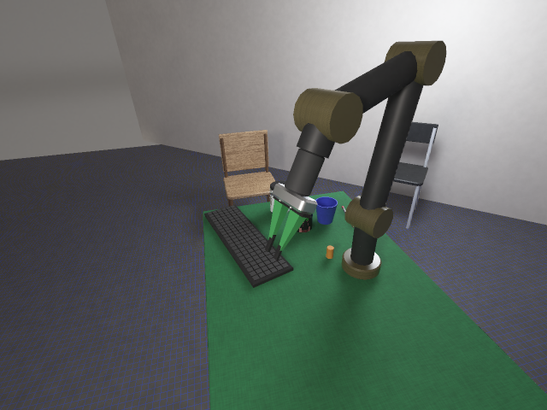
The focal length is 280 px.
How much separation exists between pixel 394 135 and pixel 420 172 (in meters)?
2.142

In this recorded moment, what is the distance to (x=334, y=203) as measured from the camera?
1.022m

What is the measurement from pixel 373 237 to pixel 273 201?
0.431m

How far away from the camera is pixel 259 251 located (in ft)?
2.873

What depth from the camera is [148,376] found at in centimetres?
148.8

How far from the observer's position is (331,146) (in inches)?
19.36

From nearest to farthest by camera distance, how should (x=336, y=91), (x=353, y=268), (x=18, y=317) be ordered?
(x=336, y=91), (x=353, y=268), (x=18, y=317)

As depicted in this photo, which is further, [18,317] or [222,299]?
[18,317]

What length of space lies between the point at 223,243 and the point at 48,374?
4.697 feet

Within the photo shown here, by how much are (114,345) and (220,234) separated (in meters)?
1.249

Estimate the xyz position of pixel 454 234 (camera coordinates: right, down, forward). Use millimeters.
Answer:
(1584, 258, 2459)

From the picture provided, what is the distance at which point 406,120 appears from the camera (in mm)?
612

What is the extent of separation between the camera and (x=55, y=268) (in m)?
2.244

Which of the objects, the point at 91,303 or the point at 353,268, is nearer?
the point at 353,268

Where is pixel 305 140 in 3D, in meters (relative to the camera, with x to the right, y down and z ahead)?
(0.056, -0.112, 0.487)

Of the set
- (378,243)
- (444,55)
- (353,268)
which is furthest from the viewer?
(378,243)

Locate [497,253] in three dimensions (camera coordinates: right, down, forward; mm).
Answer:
(1777, 384, 2231)

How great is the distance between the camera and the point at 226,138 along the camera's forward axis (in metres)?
2.392

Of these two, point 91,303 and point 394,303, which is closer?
point 394,303

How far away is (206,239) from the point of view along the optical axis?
0.967m

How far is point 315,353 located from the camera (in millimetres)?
603

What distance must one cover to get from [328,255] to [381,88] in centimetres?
50.3

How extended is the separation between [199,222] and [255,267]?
81.02 inches
